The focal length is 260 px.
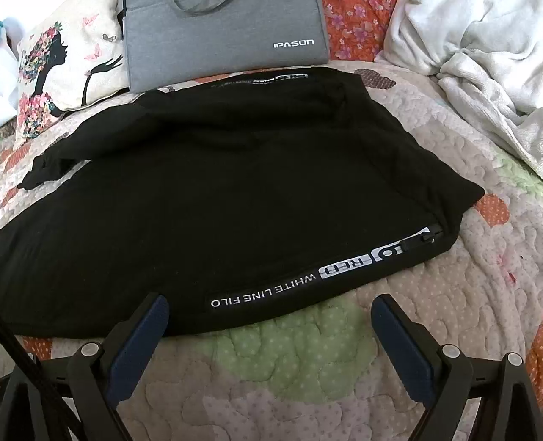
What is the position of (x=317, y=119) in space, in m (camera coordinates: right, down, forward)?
(0.045, -0.098, 0.236)

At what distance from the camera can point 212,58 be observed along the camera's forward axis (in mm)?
379

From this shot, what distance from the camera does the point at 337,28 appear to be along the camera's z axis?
0.44 meters

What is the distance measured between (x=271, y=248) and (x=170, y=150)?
141 millimetres

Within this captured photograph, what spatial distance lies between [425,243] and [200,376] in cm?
14.0

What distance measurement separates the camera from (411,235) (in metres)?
0.14

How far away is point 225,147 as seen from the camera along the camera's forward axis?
0.705 feet

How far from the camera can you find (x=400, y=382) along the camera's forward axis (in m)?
0.09

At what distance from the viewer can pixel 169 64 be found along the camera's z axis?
37.7 centimetres

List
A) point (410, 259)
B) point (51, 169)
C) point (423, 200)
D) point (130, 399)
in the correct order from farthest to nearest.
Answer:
1. point (51, 169)
2. point (423, 200)
3. point (410, 259)
4. point (130, 399)

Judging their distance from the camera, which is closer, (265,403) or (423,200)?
(265,403)

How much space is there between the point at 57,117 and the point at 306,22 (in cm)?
53.6

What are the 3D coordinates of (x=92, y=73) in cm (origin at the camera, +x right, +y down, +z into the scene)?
(-34.8, -28.7, 35.8)

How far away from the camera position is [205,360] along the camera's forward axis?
10.7 centimetres

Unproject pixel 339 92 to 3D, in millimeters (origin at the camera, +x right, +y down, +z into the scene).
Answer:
(74, -141, 254)

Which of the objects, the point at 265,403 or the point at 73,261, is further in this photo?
the point at 73,261

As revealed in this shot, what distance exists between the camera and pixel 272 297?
122 mm

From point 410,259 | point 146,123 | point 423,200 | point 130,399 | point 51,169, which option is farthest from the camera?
point 51,169

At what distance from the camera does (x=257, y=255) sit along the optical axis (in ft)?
0.46

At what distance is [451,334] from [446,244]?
0.06 meters

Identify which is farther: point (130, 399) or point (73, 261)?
point (73, 261)

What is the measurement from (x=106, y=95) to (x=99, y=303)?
46.8 cm

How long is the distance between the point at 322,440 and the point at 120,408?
0.10 m
